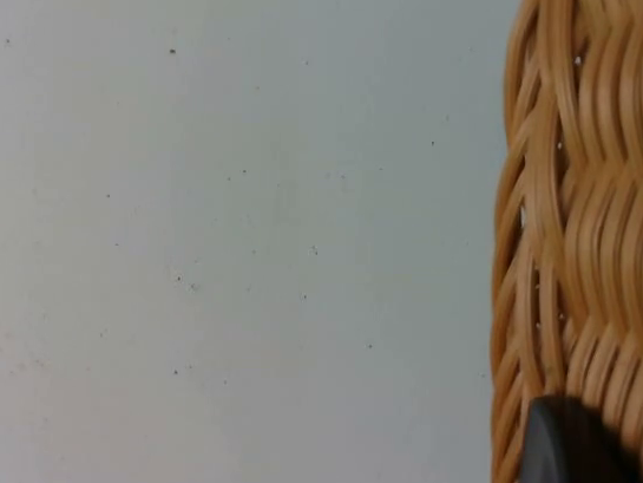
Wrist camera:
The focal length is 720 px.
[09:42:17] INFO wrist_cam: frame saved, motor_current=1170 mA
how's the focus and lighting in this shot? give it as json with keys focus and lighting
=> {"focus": "a bit soft", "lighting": "fairly even, with dark shadow at the bottom right"}
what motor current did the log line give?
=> the log line gave a motor current of 1170 mA.
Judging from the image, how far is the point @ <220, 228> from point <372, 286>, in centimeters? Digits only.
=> 6.0
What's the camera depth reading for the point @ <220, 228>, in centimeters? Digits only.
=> 24.9
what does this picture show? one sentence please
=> a woven wicker item runs down the right side of a pale, speckled surface, with a dark object poking in at the bottom right corner.
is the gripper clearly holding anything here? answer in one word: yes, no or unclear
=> unclear
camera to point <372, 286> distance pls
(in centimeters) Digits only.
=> 26.6
